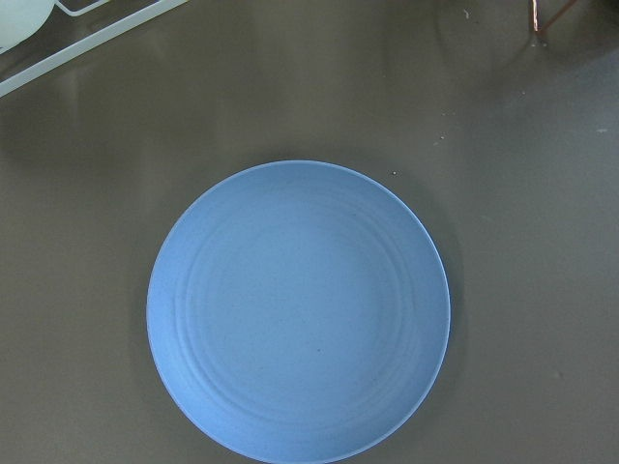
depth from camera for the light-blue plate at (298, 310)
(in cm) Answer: 35.7 cm
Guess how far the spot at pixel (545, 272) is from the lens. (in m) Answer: 0.359 m
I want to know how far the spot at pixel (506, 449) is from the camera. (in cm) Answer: 35.2 cm
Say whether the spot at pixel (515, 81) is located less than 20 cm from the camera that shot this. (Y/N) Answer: N
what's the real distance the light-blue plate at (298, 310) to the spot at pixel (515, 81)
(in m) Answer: 0.257 m
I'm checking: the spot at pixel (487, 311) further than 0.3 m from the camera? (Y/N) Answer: Y
